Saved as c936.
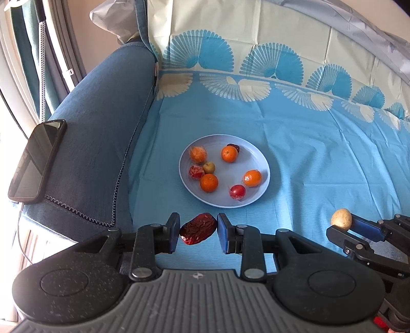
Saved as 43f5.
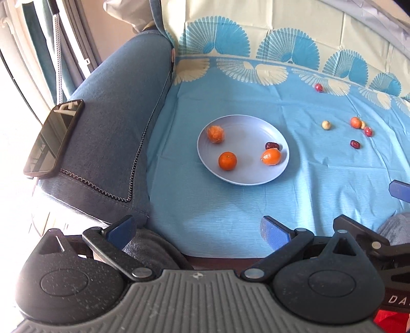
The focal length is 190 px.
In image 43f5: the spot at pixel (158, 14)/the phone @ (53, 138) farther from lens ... The spot at pixel (158, 14).
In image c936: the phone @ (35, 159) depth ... 22.0 centimetres.
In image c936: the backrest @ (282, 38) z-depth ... 54.1 centimetres.
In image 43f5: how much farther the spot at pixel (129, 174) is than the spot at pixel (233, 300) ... 28.0 centimetres.
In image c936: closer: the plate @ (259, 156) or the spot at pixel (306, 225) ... The spot at pixel (306, 225).
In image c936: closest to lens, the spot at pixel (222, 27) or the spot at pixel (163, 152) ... The spot at pixel (163, 152).
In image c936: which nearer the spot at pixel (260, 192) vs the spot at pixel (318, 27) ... The spot at pixel (260, 192).
